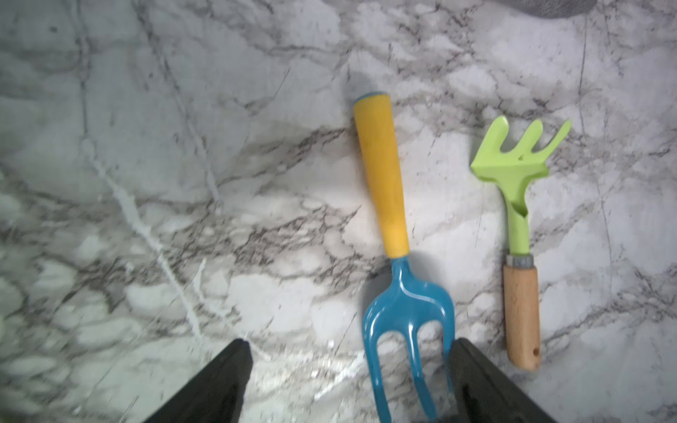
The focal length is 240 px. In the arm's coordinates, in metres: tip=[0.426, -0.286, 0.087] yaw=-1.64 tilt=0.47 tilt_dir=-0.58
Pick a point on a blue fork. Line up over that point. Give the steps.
Blue fork: pixel (381, 175)
Where the gripper would land: (319, 284)
Offset right in the picture ~ 0.037 m
Offset up in the picture ~ 0.071 m
Picture right, in the arm's axes = (cos(yaw), sin(yaw)) = (cos(-1.64), sin(-1.64)) = (-0.069, -0.998)
Picture up, in the arm's axes = (-sin(yaw), cos(yaw)) = (0.998, -0.069)
Move = offset right * picture right + offset up * picture up = 0.037 * (-0.069, -0.998) + 0.071 * (0.998, -0.069) = (0.068, -0.042) m
New position = tip + move = (0.426, -0.286) + (0.068, -0.042) = (0.494, -0.328) m
Distance to move = sqrt(0.068**2 + (-0.042)**2) = 0.080 m
Lined up already (within 0.02 m)? 0.080 >= 0.02, so no
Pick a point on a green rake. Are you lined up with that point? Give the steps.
Green rake: pixel (519, 235)
Where the gripper would land: (319, 284)
Offset right in the picture ~ 0.153 m
Offset up in the picture ~ 0.031 m
Picture right, in the arm's axes = (cos(yaw), sin(yaw)) = (cos(-1.64), sin(-1.64)) = (-0.069, -0.998)
Picture up, in the arm's axes = (-sin(yaw), cos(yaw)) = (0.998, -0.069)
Move = offset right * picture right + offset up * picture up = 0.153 * (-0.069, -0.998) + 0.031 * (0.998, -0.069) = (0.020, -0.155) m
New position = tip + move = (0.426, -0.286) + (0.020, -0.155) = (0.446, -0.441) m
Distance to move = sqrt(0.020**2 + (-0.155)**2) = 0.156 m
Lined up (within 0.02 m)? 0.156 >= 0.02, so no
